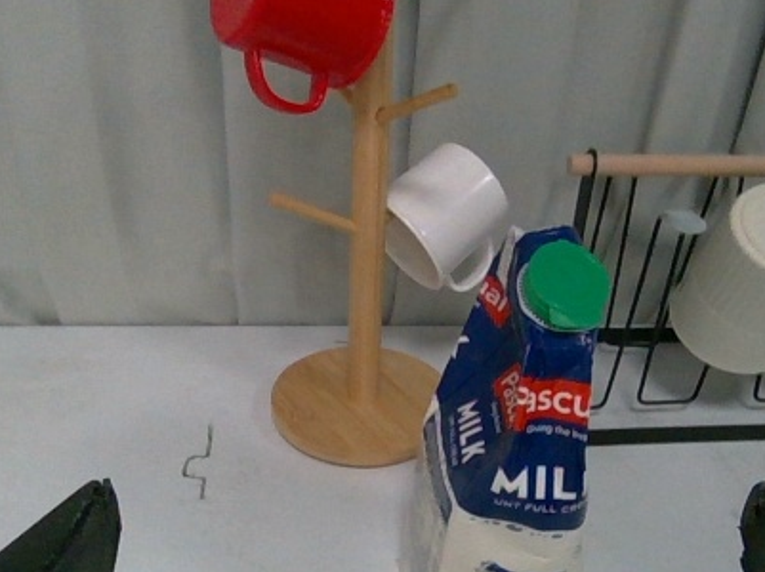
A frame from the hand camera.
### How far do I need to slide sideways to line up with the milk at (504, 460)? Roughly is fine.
Roughly 5 cm right.

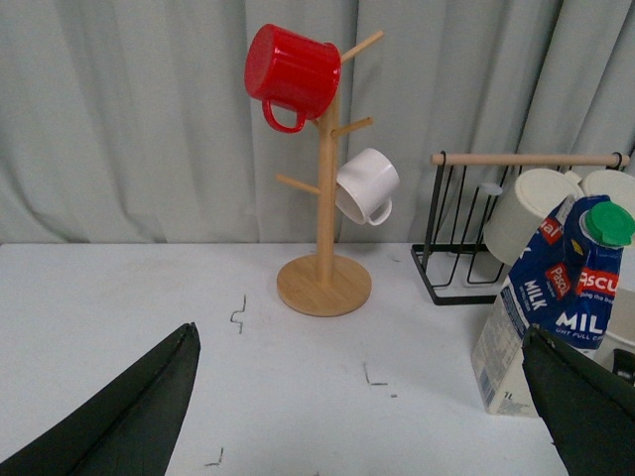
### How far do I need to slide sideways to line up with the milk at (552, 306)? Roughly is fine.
Roughly 18 cm right.

